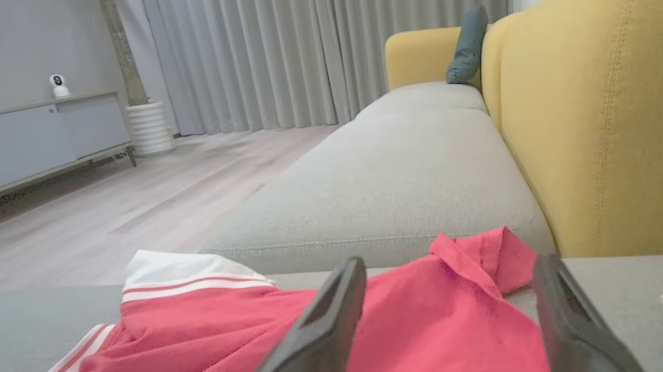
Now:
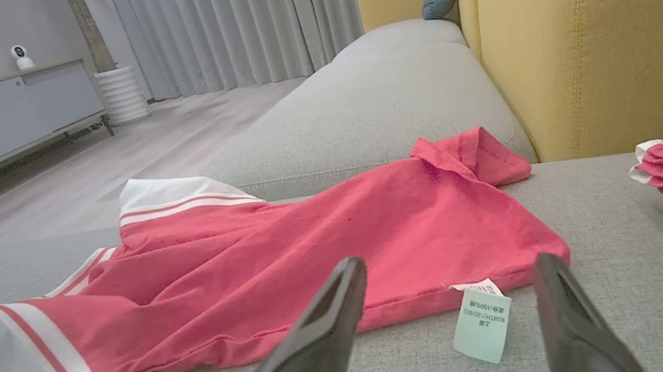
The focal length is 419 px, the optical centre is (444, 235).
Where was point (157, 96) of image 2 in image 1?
[183, 131]
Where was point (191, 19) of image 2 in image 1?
[226, 63]
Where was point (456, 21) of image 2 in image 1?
[477, 87]
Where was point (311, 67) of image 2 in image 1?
[335, 116]
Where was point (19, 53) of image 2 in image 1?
[57, 82]
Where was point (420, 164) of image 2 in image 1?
[439, 265]
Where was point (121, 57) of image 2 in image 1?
[155, 92]
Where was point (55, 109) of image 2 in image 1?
[83, 138]
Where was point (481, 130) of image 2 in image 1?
[504, 230]
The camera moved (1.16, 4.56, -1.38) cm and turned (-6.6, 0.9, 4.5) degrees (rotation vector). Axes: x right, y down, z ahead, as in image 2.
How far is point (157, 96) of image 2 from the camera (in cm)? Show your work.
Match in image 1: (183, 131)
Lens distortion: small
Without the rotation = (183, 131) rotated by (6.6, -0.9, -4.5) degrees = (155, 99)
Shift in y = 99 - 96 = 3 px, too small to triangulate
Estimated depth ≈ 368.3 cm
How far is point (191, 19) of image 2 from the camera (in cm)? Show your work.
Match in image 1: (226, 63)
Lens distortion: small
Without the rotation = (226, 63) rotated by (6.6, -0.9, -4.5) degrees = (190, 21)
Shift in y = 21 - 19 = 2 px, too small to triangulate
Estimated depth ≈ 337.9 cm
